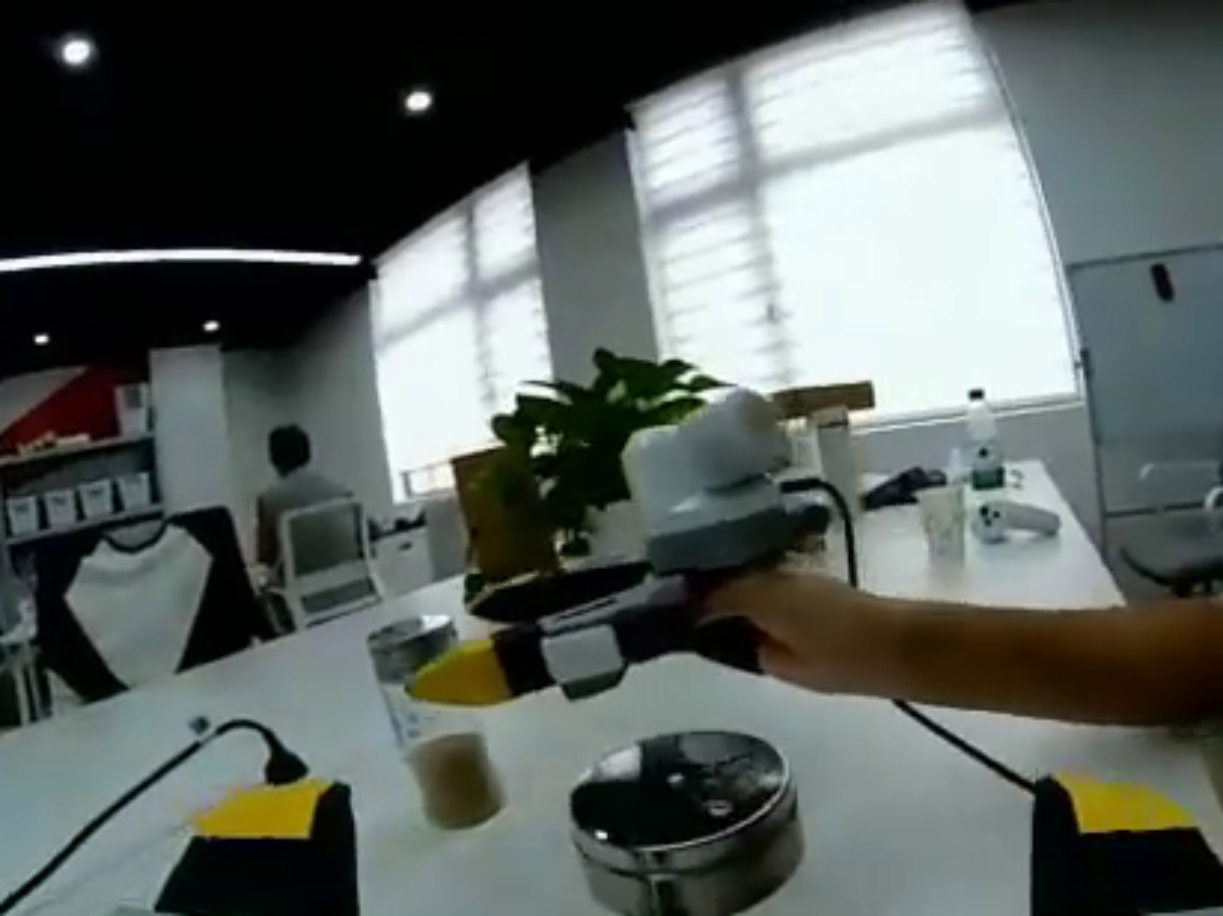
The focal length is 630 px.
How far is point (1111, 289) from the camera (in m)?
1.559
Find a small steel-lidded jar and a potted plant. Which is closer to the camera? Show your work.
Small steel-lidded jar: at (688, 834), depth ≈ 11.4 cm
Potted plant: at (569, 429), depth ≈ 93.1 cm
Depths: 11.4 < 93.1
Closer to the camera: small steel-lidded jar
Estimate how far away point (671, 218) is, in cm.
262.5
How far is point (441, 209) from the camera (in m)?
3.298
